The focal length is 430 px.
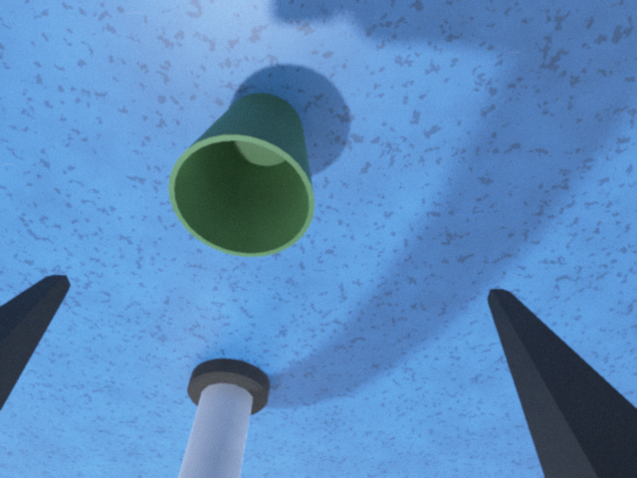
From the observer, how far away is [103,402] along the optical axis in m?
0.53

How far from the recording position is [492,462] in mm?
592

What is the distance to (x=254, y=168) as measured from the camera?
1.010ft

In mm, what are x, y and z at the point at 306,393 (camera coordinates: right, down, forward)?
(-14, 180, 504)

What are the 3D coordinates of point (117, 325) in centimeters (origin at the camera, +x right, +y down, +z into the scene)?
(-20.3, 8.7, 43.8)

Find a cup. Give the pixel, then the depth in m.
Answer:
(246, 179), 0.298 m

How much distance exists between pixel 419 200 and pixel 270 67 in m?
0.14

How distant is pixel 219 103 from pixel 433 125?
0.474 ft

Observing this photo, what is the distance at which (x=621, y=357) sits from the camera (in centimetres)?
43.9

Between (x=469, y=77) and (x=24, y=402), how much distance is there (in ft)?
2.02

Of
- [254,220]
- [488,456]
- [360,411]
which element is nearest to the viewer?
[254,220]

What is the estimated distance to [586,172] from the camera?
1.019ft

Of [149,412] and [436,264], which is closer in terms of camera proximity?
[436,264]

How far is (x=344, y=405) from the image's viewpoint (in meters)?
0.52

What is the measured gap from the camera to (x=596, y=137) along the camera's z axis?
0.29 metres

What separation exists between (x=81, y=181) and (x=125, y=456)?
0.47 meters

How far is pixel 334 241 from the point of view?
0.36 m

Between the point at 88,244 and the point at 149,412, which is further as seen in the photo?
the point at 149,412
